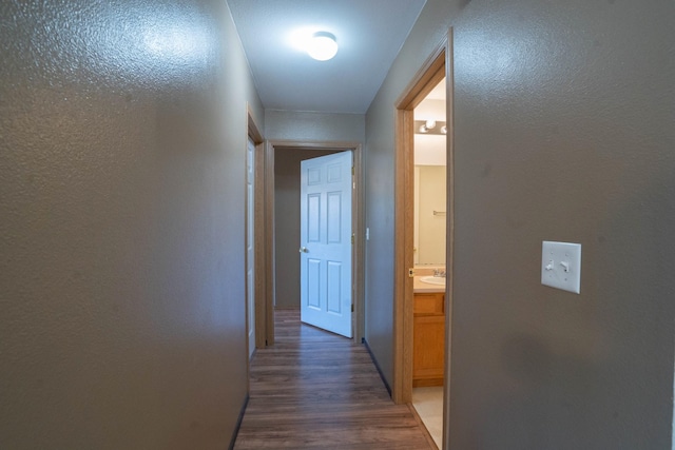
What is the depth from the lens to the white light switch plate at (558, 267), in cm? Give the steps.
Opposite edges: (561, 241), (561, 289)
Real span parallel to the image plane ≈ 11.4 cm
Span in pixels = 289 − 241 = 48 px
Focal length ≈ 310 px
Depth = focal length × real span / span in pixels = 310 × 11.4 / 48 = 73.6 cm
